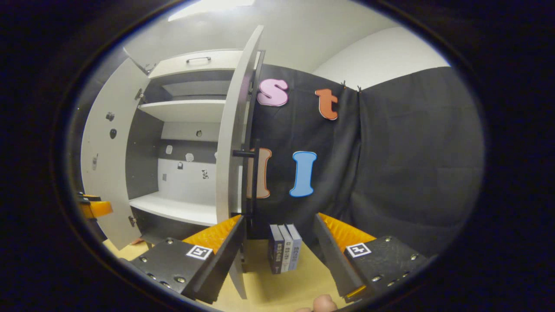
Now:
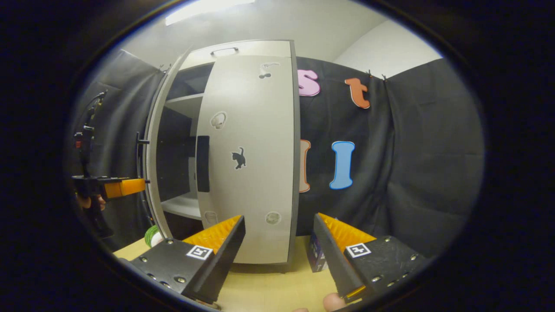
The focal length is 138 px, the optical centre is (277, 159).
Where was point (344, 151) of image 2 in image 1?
[305, 161]
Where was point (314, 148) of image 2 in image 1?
[274, 157]
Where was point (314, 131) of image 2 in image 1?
[276, 140]
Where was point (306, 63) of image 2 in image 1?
[280, 72]
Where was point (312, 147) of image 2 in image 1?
[273, 156]
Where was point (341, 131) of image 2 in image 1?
[304, 142]
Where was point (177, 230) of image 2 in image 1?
[146, 228]
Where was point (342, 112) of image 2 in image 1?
[307, 122]
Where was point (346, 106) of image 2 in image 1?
[312, 117]
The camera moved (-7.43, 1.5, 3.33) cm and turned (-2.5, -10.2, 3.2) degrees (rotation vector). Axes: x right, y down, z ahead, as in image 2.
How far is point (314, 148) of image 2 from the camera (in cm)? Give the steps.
Match in image 1: (274, 157)
Lens distortion: small
Corrected for the turn = (274, 157) rotated by (2.5, 10.2, -3.2) degrees = (298, 150)
Shift in x = 298 − 314 = -16 px
Pixels from centre = 298 − 277 = 21 px
Depth = (focal length × move right − pixels from centre × move ahead) ÷ shift = (138 × (-7.43) − 21 × 3.33) ÷ (-16) = (-1025.34 − 69.93) ÷ (-16) = -1095.27 ÷ (-16) = 68.5 cm
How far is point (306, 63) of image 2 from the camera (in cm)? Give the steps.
Match in image 1: (280, 72)
Lens distortion: too large to triangulate
Depth by eye ≈ 65.6 cm
